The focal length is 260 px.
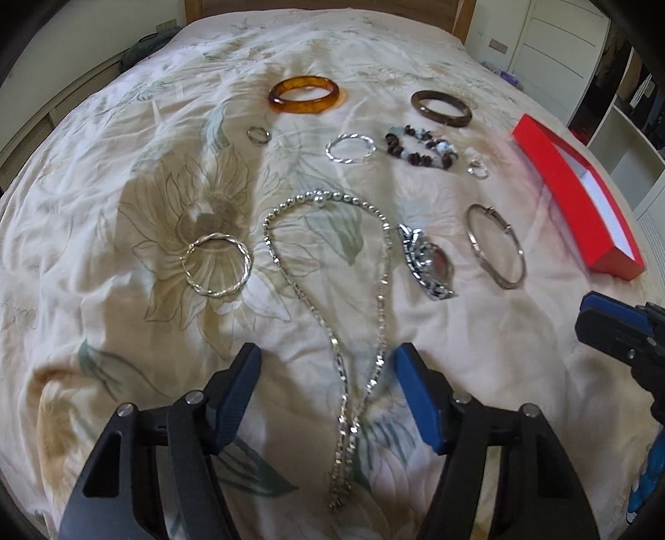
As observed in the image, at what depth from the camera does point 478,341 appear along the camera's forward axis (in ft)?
0.344

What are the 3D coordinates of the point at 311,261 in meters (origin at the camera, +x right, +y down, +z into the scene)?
(-0.009, -0.009, 0.131)

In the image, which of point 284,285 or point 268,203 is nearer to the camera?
point 284,285

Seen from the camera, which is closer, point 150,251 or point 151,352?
point 151,352

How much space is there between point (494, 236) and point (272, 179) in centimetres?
16.5

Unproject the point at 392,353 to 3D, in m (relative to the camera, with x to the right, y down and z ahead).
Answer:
(0.029, 0.034, 0.110)

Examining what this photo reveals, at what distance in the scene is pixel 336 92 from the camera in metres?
0.216

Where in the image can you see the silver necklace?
(333, 266)

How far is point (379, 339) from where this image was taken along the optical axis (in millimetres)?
114

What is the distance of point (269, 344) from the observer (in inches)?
4.34

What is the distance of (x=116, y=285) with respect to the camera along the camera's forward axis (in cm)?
9.5

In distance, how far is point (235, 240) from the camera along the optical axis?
140mm

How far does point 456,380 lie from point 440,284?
0.182 ft

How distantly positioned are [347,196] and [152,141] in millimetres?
173

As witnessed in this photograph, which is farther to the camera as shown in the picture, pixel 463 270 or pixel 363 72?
pixel 363 72

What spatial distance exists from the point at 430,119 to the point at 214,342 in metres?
0.284

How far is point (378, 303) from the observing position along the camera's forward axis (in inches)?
4.93

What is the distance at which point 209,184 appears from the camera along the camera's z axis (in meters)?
0.148
